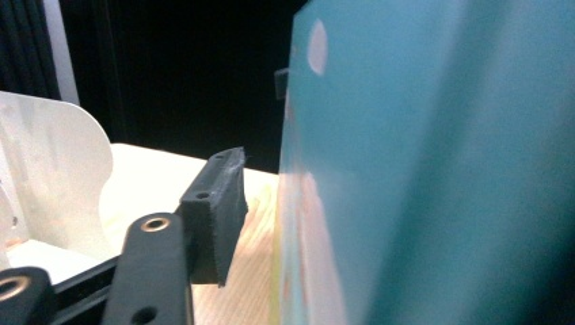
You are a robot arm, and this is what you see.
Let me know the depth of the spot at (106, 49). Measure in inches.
46.5 inches
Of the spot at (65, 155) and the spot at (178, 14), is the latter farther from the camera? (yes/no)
yes
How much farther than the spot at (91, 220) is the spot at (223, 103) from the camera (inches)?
35.0 inches
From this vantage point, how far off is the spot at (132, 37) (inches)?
47.6 inches
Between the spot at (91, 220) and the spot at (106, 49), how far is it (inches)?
45.6 inches
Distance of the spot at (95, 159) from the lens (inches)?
10.3 inches
